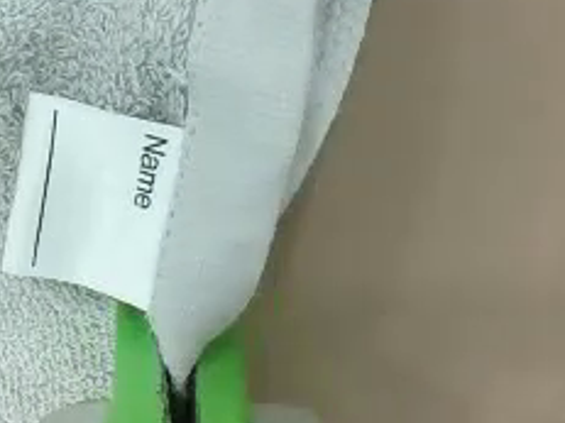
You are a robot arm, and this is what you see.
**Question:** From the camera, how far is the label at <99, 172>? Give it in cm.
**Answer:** roughly 13.3 centimetres

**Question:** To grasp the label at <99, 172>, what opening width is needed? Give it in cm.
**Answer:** roughly 2.4 centimetres

